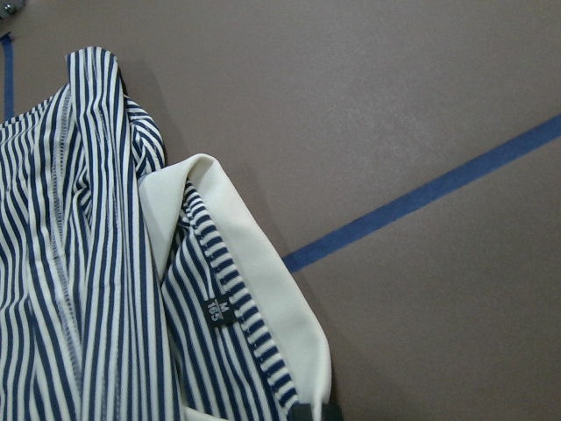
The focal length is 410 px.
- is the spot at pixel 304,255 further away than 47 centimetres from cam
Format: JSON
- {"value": false}
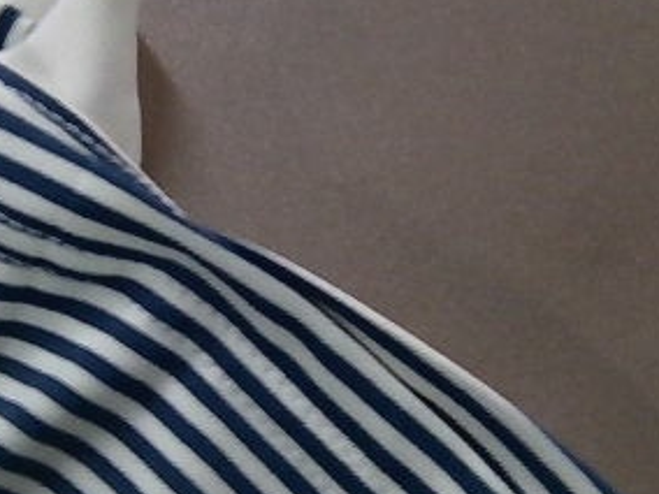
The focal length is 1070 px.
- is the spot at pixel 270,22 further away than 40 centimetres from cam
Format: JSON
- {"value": false}
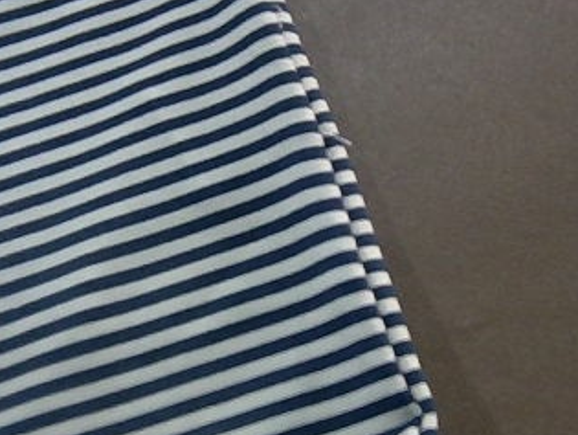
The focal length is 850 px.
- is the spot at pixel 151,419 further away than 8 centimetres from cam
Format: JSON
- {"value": true}
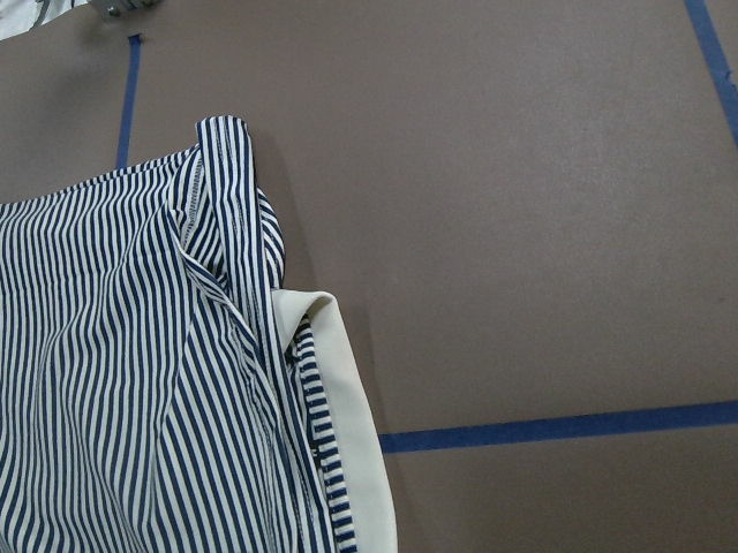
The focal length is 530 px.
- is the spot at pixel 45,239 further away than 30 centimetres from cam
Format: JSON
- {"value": true}
